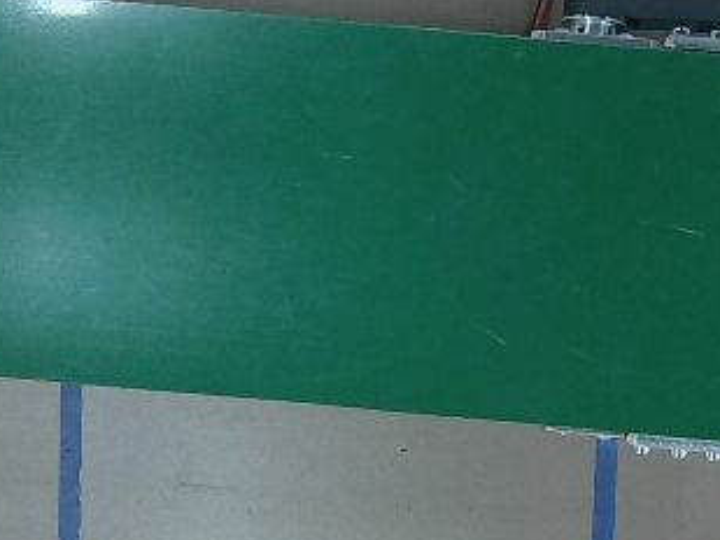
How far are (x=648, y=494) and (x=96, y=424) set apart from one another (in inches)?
9.93

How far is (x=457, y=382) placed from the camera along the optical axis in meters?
0.416

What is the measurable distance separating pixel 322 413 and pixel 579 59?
0.198 metres

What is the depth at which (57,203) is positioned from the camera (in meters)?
0.436

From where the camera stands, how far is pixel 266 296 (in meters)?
0.425

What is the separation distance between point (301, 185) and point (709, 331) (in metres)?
0.167

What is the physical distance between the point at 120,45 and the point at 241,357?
0.129 metres

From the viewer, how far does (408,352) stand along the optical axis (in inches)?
16.45

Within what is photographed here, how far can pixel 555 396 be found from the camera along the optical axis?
1.347 ft

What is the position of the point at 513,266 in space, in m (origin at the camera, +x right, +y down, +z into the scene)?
(0.059, -0.001, 0.411)

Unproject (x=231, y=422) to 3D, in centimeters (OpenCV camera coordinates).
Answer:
(-5.7, 6.9, 49.9)

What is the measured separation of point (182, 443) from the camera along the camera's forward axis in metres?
0.503

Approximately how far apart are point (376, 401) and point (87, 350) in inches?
4.49

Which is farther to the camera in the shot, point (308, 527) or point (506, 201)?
point (308, 527)

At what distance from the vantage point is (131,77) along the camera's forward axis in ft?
1.410

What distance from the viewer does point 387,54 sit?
1.358 feet

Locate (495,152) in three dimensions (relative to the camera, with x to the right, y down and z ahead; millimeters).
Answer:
(52, -45, 410)

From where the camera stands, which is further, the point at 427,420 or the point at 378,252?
the point at 427,420

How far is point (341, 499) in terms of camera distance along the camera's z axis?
49.4 cm

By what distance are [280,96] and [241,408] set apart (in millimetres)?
152
